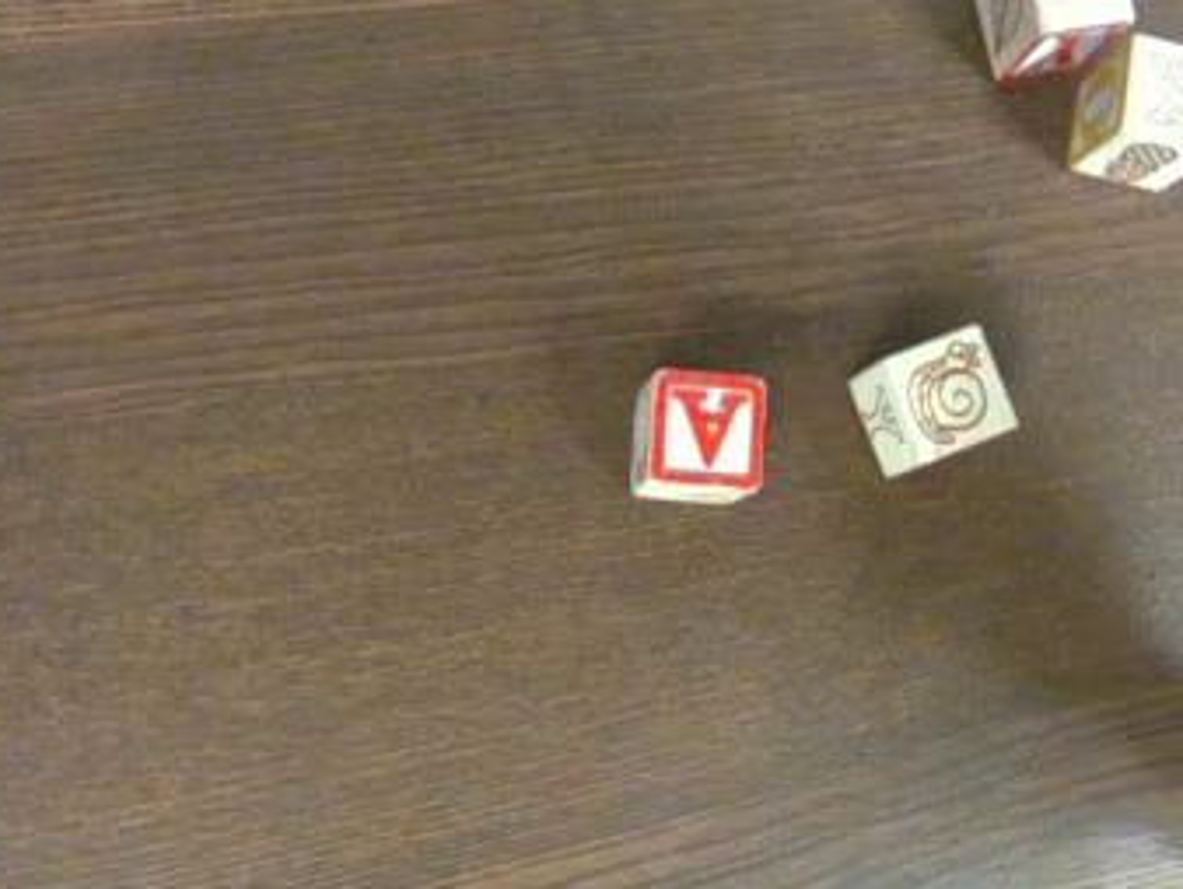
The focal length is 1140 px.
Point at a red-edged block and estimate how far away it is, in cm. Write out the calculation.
Position in the image: (698, 428)
Opposite edges: (634, 432), (763, 442)
Size in pixels = √((763 − 634)² + (442 − 432)²) = 129 px
Physical size ≈ 3.3 cm
Distance = focal length × physical size ÷ size in pixels = 1140 × 3.3 ÷ 129 = 29.2 cm
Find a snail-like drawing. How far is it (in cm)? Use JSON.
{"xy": [946, 383], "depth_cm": 30.4}
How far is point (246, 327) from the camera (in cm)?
30.7
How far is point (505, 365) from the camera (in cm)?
31.7
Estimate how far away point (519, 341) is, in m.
0.318
